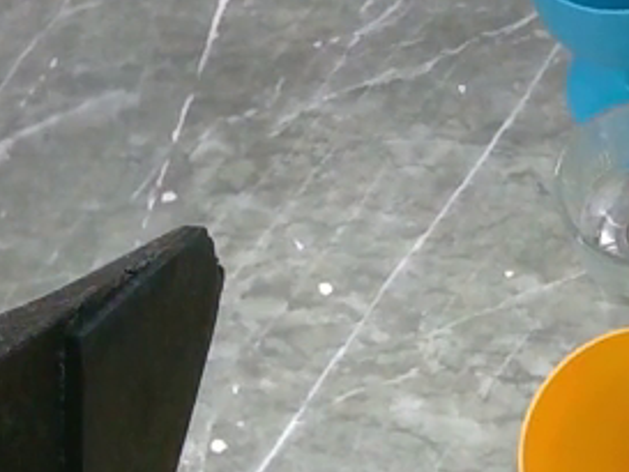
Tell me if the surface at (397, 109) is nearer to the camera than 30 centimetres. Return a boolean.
False
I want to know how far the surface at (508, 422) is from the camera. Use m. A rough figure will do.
The surface at (508, 422) sits about 0.44 metres away.
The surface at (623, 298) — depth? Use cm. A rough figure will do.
Depth: 43 centimetres.
